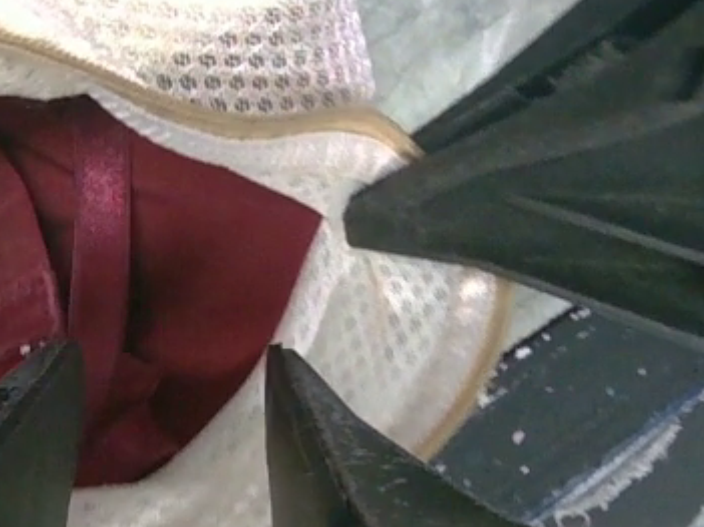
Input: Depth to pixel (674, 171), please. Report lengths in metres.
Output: 0.16 m
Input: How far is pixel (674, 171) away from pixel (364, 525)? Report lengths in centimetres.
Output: 10 cm
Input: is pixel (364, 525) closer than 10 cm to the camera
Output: yes
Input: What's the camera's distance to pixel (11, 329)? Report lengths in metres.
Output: 0.17 m
